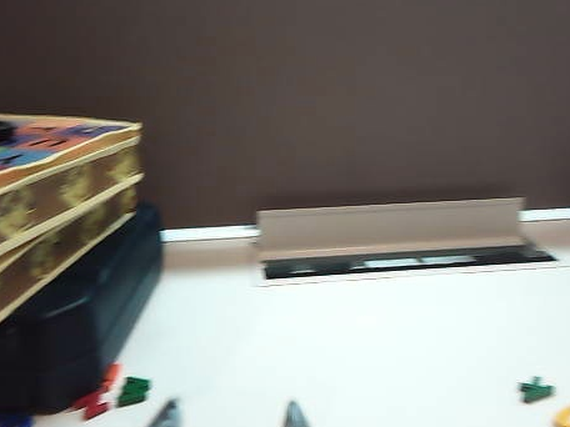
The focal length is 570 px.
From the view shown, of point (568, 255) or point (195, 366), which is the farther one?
point (568, 255)

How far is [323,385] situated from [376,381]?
4.6 cm

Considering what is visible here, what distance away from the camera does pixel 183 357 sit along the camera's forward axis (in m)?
0.526

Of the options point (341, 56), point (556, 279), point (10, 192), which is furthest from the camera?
point (341, 56)

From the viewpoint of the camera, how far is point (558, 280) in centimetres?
66.1

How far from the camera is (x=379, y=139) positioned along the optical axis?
0.757 metres

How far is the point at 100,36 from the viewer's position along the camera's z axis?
2.193 ft

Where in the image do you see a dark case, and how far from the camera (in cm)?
(65, 338), 44.3 cm

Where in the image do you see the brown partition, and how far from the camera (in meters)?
(376, 84), 0.730 meters

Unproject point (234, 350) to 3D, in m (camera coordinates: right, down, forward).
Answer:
(-0.047, 0.128, 0.536)

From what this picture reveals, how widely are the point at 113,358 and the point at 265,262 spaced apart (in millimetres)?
255

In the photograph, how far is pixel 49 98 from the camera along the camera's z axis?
686 mm

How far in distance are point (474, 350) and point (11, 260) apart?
0.403m

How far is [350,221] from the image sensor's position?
0.750 m

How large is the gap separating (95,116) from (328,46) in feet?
0.990

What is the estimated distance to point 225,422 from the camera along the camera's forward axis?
0.444 m

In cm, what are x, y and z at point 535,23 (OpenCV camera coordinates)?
(32.3, -24.6, 72.8)

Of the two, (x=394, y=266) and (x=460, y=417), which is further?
(x=394, y=266)

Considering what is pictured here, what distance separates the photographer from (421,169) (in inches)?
30.73
